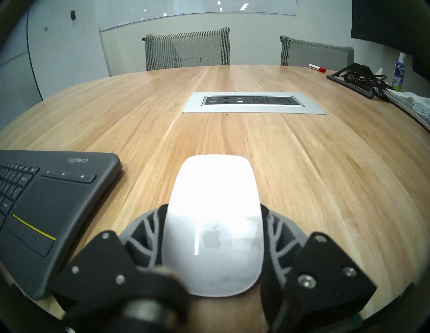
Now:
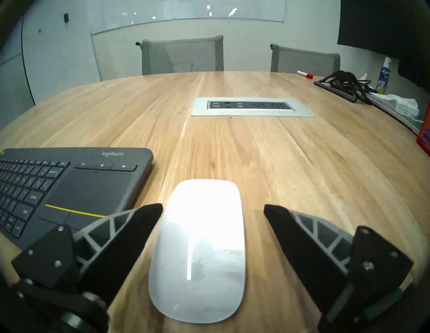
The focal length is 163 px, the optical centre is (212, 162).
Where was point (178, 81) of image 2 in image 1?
[179, 75]
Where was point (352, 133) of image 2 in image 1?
[370, 135]
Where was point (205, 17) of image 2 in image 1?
[215, 12]
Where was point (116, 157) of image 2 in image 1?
[79, 164]
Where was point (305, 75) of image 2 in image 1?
[317, 69]
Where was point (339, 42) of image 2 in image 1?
[352, 36]
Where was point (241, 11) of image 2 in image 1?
[252, 5]
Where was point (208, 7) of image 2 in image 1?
[219, 2]
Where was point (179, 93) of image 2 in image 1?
[176, 88]
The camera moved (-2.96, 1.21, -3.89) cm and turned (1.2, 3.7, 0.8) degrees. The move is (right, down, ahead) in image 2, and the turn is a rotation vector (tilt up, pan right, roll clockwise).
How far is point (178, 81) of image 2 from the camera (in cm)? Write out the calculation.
Same point in image 1: (179, 75)
Lens distortion: small
With the camera's turn undone = (179, 75) rotated by (-1.2, -3.7, -0.8) degrees = (167, 79)
Parallax in x = 167 - 178 = -11 px
Pixels from centre = 167 - 212 = -45 px
Depth = (focal length * move right - pixels from centre * move ahead) / parallax = (163 * (-2.96) - (-45) * (-3.89)) / (-11) = (-482.48 - 175.05) / (-11) = -657.53 / (-11) = 59.8 cm
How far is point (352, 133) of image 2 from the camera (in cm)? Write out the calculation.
Same point in image 1: (370, 135)
Lens distortion: too large to triangulate
Depth by eye: about 25.4 cm
